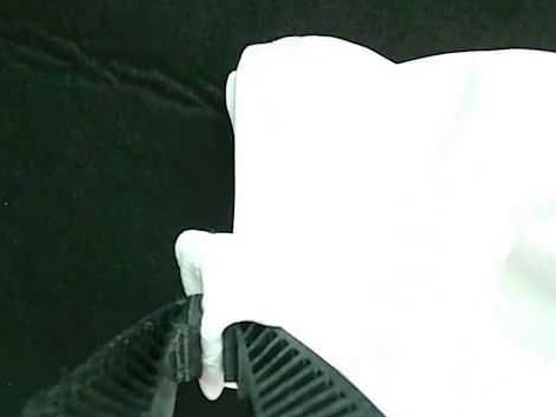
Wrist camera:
Looking through the camera, the spot at pixel x=22, y=344 is about 23.0 centimetres away.
For the spot at pixel x=90, y=330 versus the spot at pixel x=86, y=409, closer to the camera is the spot at pixel x=86, y=409.
The distance from the spot at pixel x=35, y=54 to the spot at pixel x=22, y=344 is 12.7 centimetres.
Relative to the camera, the spot at pixel x=271, y=386 sits at a depth of 9.9 centimetres.
